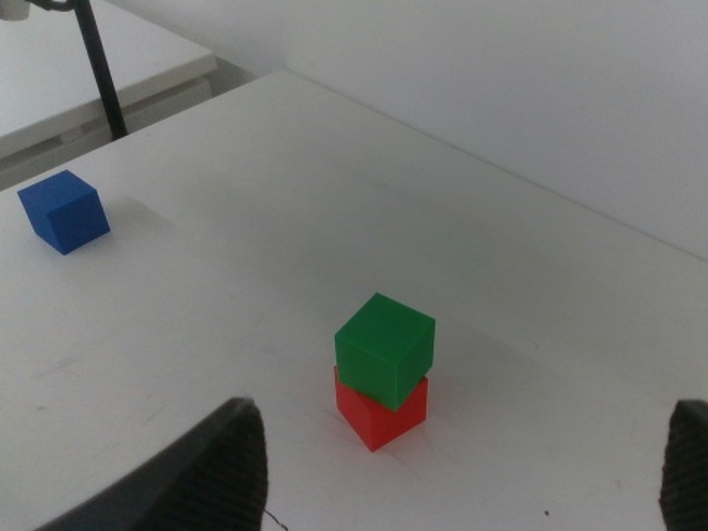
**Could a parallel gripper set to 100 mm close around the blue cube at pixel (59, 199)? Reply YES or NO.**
YES

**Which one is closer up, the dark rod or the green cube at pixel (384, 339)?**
the green cube

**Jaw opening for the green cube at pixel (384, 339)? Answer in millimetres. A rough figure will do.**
66 mm

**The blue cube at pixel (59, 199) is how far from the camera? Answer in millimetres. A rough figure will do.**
618 mm

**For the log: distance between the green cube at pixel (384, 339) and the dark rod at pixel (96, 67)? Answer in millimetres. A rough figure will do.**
567 mm

